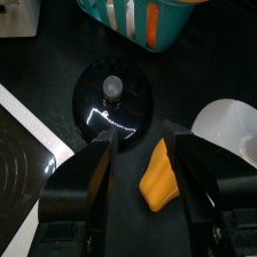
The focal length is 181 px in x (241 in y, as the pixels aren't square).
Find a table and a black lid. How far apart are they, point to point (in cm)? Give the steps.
Table: at (31, 61), depth: about 28.8 cm
Black lid: at (114, 101), depth: about 24.2 cm
Gap in the image plane: about 14.7 cm
Depth gap = 28.8 - 24.2 = 4.6 cm
Straight-line distance = sqrt(gap in the image plane^2 + depth gap^2) = sqrt(14.7^2 + 4.6^2) = 15.4 cm
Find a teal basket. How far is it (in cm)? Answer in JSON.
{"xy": [123, 3], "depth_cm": 24.1}
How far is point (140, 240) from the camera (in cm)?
20.1
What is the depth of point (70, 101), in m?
0.26
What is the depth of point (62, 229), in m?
0.07
